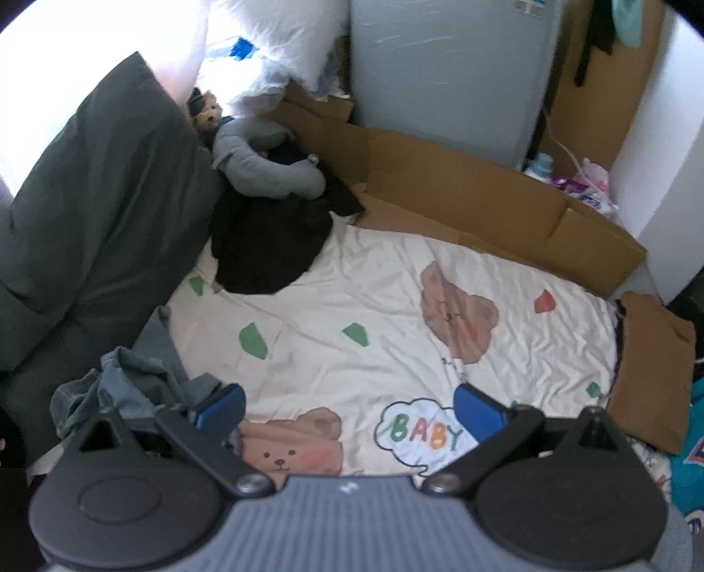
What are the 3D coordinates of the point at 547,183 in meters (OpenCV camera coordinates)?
(0.476, -0.304, 0.642)

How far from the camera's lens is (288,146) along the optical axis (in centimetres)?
79.1

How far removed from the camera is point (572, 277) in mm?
694

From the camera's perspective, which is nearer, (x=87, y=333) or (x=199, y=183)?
(x=87, y=333)

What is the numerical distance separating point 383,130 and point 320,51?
253 millimetres

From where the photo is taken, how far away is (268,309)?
25.32 inches

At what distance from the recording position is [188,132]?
0.560m

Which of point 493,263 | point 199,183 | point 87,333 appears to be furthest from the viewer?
point 493,263

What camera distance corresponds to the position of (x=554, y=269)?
716mm

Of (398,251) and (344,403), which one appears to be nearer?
(344,403)

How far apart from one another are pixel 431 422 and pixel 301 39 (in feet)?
2.699

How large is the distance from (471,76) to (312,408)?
745 mm

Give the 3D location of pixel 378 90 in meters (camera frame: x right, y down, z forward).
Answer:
(0.062, -0.524, 0.651)

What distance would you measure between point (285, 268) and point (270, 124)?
411mm

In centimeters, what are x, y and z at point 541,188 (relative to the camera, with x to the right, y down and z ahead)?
(42.3, -26.7, 59.6)

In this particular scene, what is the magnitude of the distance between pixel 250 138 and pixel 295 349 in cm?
52.5

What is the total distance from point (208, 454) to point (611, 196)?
106.0cm

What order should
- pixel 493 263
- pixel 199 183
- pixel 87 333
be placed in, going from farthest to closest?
pixel 493 263, pixel 199 183, pixel 87 333

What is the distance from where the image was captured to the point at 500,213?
70.9cm

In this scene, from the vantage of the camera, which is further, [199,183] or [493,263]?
[493,263]

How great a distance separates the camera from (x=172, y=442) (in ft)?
0.238

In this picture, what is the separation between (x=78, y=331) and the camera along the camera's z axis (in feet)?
1.434

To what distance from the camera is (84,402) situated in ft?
1.262
